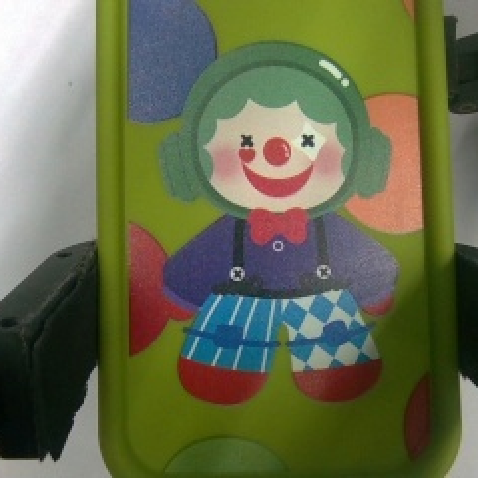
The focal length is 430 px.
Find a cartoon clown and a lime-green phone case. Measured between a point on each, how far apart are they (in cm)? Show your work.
Cartoon clown: pixel (279, 277), depth ≈ 8.5 cm
Lime-green phone case: pixel (279, 363), depth ≈ 8.4 cm
Gap in the image plane ≈ 1.7 cm
Depth gap = 8.5 - 8.4 = 0.1 cm
Straight-line distance = sqrt(gap in the image plane^2 + depth gap^2) = sqrt(1.7^2 + 0.1^2) = 1.7 cm
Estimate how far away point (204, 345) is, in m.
0.083
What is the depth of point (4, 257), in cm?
15.3
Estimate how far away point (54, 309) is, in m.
0.068
